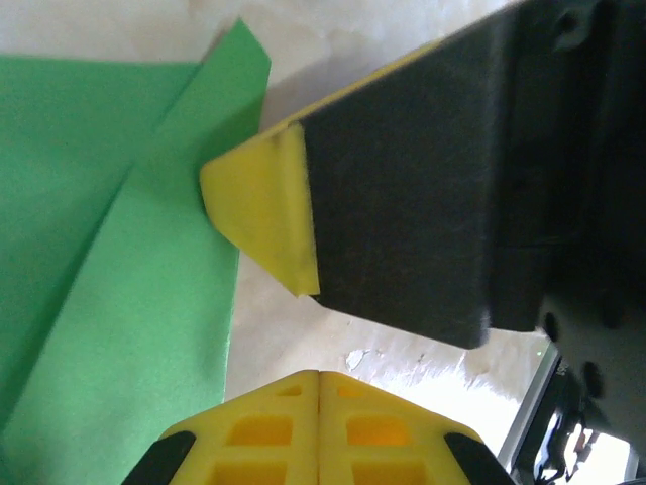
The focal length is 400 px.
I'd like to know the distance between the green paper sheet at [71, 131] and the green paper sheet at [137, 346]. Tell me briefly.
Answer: Looks like 4.9 centimetres.
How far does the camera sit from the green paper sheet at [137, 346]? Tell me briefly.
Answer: Looks like 9.2 centimetres.
